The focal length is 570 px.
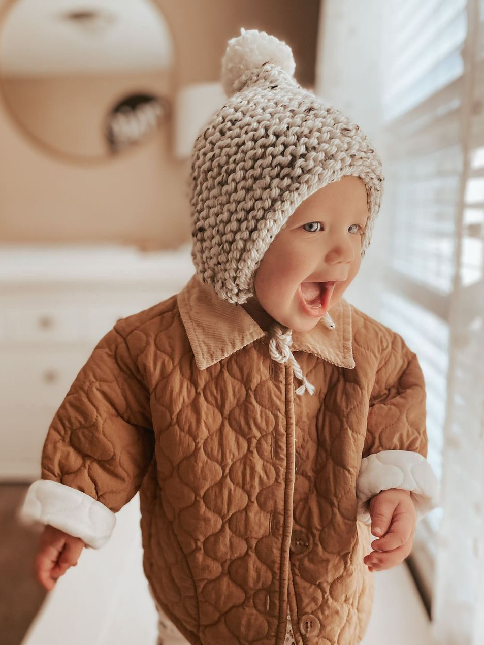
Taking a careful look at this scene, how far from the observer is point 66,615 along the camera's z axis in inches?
38.3

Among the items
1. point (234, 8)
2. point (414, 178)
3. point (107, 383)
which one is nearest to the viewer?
point (107, 383)

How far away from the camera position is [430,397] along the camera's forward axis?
44.4 inches

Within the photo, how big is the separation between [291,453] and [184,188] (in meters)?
1.79

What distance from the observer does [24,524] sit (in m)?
1.72

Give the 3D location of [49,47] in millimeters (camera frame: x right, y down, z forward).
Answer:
(-734, -1047, 2190)

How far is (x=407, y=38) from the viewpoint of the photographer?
1286 millimetres

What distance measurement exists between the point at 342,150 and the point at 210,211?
0.45 feet

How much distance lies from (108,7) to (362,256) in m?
2.03

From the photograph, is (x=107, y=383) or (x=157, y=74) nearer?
(x=107, y=383)

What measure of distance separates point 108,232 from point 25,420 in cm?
83

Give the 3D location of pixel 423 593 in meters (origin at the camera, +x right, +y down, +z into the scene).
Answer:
(0.34, 0.51, 1.07)

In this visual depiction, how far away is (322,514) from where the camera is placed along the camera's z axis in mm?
625

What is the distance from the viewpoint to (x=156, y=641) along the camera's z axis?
90cm

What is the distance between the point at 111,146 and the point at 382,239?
1277mm

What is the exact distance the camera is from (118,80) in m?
2.20

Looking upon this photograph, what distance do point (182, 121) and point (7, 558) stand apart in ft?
4.71

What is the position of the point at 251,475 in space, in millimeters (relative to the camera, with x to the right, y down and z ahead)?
(10, 164, 610)

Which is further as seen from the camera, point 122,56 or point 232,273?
point 122,56

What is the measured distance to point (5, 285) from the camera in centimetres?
177

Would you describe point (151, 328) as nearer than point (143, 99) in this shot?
Yes

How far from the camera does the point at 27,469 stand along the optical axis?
1932 millimetres

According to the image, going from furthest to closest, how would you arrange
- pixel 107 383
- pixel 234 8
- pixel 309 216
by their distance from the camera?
pixel 234 8 > pixel 107 383 > pixel 309 216
